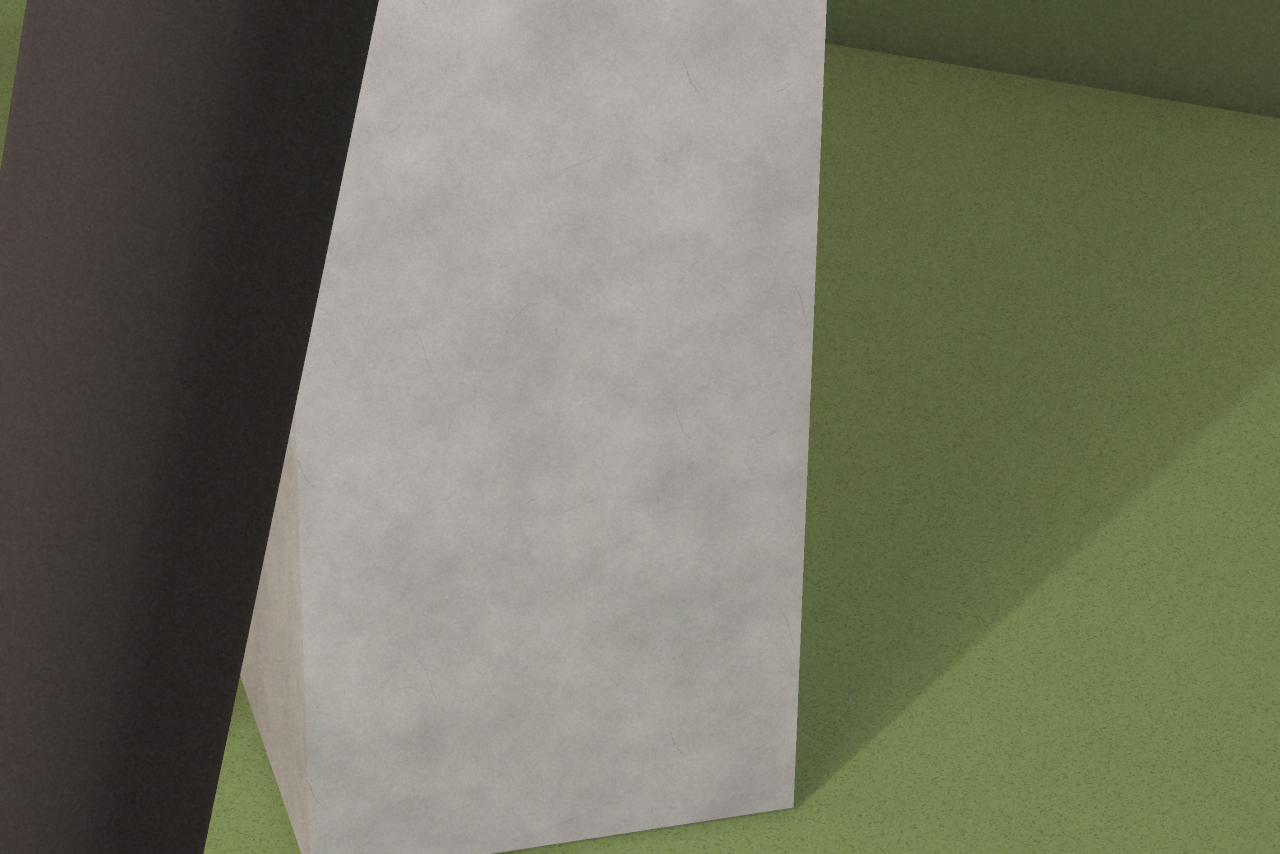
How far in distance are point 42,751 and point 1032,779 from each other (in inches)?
75.77

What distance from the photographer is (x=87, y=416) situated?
0.688 meters

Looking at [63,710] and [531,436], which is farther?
[531,436]

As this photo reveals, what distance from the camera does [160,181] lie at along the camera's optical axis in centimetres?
66.4

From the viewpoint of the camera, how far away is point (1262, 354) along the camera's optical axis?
10.177 feet

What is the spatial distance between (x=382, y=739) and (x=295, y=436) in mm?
226

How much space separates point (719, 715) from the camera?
8.261ft

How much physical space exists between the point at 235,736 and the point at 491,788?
0.732 feet

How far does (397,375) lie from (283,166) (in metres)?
1.665

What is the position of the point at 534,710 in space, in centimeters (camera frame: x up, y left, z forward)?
(-17.5, 6.5, 247.7)

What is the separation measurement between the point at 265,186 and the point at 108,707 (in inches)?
4.28

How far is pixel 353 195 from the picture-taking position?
89.21 inches

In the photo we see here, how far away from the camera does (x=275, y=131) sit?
664 mm

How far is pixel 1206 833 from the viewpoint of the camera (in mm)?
2559

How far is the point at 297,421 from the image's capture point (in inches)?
91.69

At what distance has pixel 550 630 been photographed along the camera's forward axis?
2.451 metres

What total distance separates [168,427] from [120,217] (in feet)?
0.137

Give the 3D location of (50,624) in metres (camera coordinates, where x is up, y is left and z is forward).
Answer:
(-0.035, 0.104, 0.711)

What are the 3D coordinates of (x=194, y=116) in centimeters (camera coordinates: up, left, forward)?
(5.1, 7.3, 65.8)

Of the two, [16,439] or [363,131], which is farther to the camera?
[363,131]
